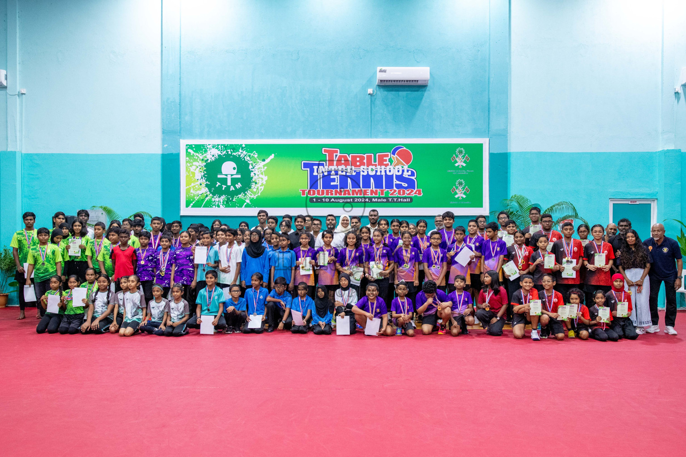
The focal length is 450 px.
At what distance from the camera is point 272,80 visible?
10.5m

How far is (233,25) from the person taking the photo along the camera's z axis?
34.5 ft

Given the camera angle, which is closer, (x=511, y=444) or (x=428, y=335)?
(x=511, y=444)

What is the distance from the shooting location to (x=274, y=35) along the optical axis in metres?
10.5

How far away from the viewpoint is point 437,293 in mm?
7266

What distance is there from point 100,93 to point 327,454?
34.0ft

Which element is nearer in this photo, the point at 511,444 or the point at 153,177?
the point at 511,444

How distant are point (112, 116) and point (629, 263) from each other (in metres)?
10.9

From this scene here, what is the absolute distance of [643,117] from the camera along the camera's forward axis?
33.8 feet

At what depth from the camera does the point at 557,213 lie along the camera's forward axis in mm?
9930

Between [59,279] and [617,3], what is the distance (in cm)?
1283

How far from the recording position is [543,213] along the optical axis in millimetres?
9602

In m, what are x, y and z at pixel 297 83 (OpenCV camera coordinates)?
(-1.04, -3.35, 10.48)

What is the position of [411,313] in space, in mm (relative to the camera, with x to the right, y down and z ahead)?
(1066, 1331, 7113)

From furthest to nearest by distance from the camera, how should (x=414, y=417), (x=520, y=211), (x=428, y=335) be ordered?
1. (x=520, y=211)
2. (x=428, y=335)
3. (x=414, y=417)

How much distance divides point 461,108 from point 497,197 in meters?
2.18

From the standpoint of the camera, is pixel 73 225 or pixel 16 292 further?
pixel 16 292

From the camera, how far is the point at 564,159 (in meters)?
10.3

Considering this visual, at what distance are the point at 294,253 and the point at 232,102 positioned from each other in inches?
188

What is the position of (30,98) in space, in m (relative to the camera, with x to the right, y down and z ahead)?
(-7.27, -3.03, 10.58)

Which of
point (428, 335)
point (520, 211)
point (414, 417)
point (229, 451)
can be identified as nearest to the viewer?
point (229, 451)

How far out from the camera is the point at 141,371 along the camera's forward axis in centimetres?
500

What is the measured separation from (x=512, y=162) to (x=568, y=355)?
5.56 m
